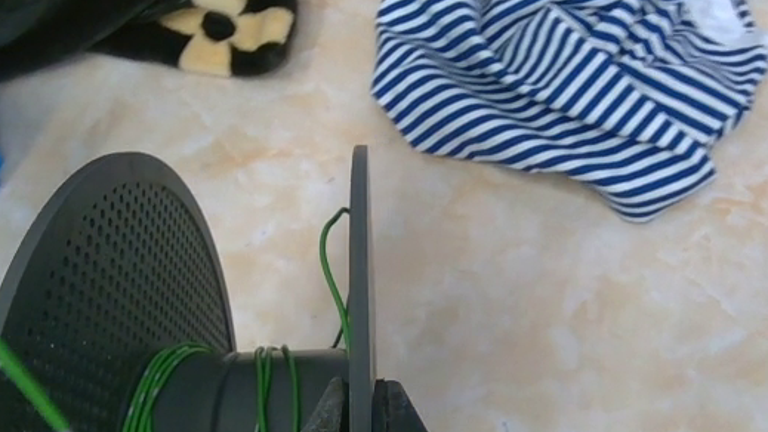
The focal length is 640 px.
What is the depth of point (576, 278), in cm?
37.6
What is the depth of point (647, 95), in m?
0.363
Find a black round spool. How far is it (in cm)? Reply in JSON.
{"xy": [113, 293], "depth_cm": 15.8}
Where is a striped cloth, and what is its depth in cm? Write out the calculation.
Pixel: (574, 56)
Edge pixels: (373, 83), (758, 83)
Size in pixels = 758 − 373 = 385 px
Actual size ≈ 22.1 cm
Distance from the camera = focal length × actual size / size in pixels = 640 × 22.1 / 385 = 36.7 cm
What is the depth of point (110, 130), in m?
0.444
